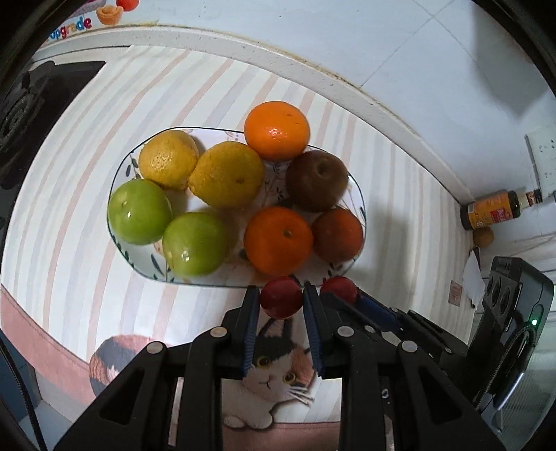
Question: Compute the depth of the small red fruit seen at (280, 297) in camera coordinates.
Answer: Approximately 0.123 metres

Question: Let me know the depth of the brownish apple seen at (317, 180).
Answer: Approximately 0.186 metres

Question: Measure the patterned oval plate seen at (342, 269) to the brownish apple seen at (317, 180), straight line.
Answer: Approximately 0.097 metres

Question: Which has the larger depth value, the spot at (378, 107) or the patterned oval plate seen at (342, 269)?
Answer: The spot at (378, 107)

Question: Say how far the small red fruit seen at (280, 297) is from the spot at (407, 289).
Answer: Approximately 0.260 metres

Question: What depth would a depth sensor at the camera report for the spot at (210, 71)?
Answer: Approximately 0.238 metres

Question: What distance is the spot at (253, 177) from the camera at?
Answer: Approximately 0.168 metres

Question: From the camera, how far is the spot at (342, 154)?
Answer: Approximately 0.281 metres

